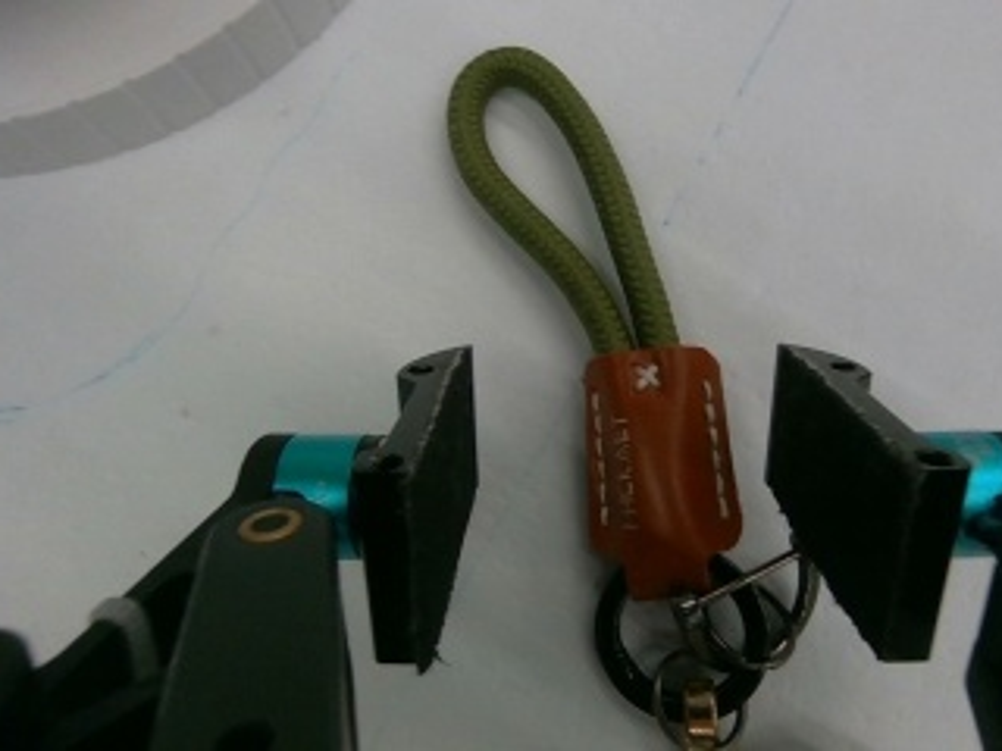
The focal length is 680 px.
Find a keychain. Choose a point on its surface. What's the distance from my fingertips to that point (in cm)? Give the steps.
Where the fingertips would meet: pixel (607, 414), depth ≈ 11.2 cm
Keychain: pixel (662, 489), depth ≈ 10.4 cm
Forward = object depth − fingertip depth = 10.4 − 11.2 = -0.8 cm
Right of the fingertips ≈ 0.8 cm
Down from the fingertips ≈ 1.1 cm
Distance = √(forward² + right² + down²) = √((-0.8)² + 0.8² + 1.1²) = 1.6 cm
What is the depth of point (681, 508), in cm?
10.4
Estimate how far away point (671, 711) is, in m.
0.11
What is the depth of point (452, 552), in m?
0.09
